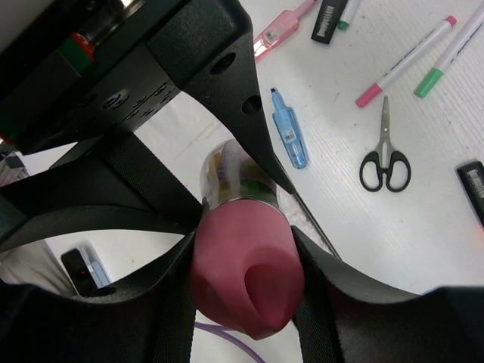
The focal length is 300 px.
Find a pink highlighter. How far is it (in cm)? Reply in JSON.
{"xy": [284, 26], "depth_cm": 36.5}
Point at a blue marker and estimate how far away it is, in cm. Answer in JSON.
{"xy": [284, 117], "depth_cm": 39.5}
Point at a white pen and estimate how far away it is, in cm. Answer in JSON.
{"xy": [435, 73], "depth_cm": 31.7}
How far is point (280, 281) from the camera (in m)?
0.08
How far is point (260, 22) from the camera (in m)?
0.39
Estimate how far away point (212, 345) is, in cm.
6.3
